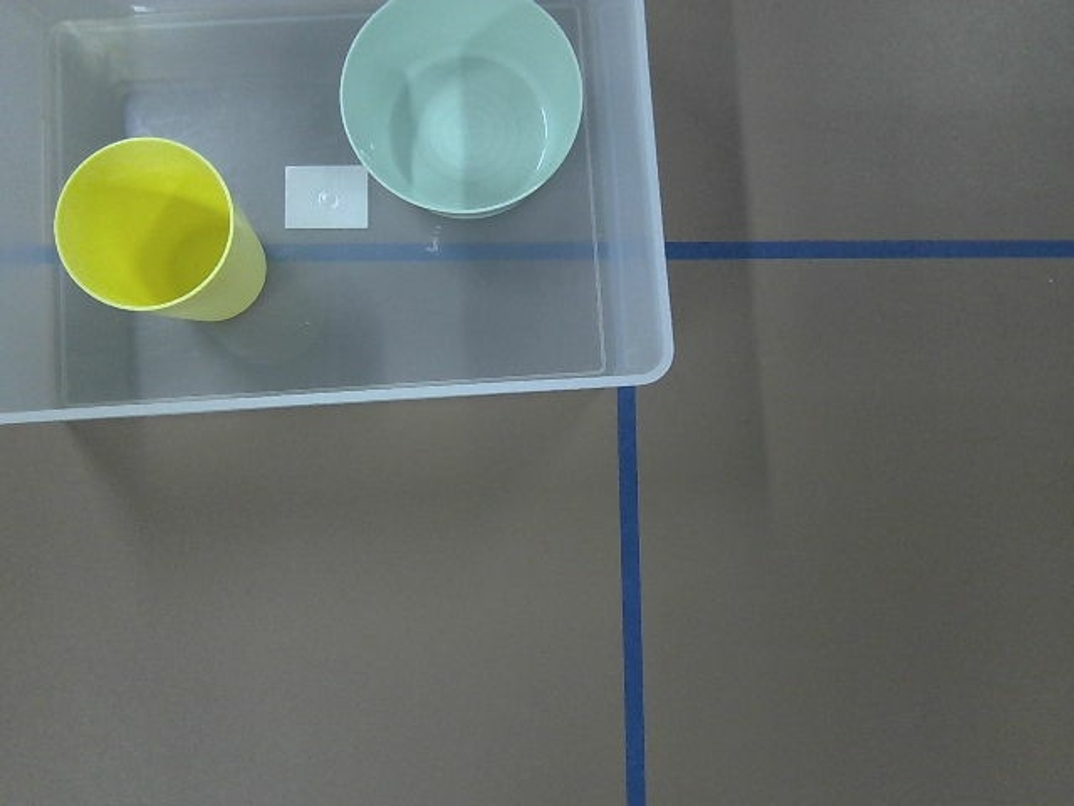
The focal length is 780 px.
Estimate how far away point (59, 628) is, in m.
0.402
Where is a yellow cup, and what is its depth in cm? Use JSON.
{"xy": [155, 239], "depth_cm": 40.2}
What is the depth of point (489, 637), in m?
0.410
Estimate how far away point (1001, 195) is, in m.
0.437
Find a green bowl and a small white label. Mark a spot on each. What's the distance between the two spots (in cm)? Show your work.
Green bowl: pixel (460, 91), depth ~ 43.0 cm
Small white label: pixel (326, 197), depth ~ 42.4 cm
Difference in the image plane ~ 9.4 cm
Depth difference = 43.0 - 42.4 = 0.6 cm
Total distance = sqrt(difference in the image plane**2 + depth difference**2) = sqrt(9.4**2 + 0.6**2) = 9.4 cm
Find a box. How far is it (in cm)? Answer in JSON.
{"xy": [534, 298], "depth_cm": 42.4}
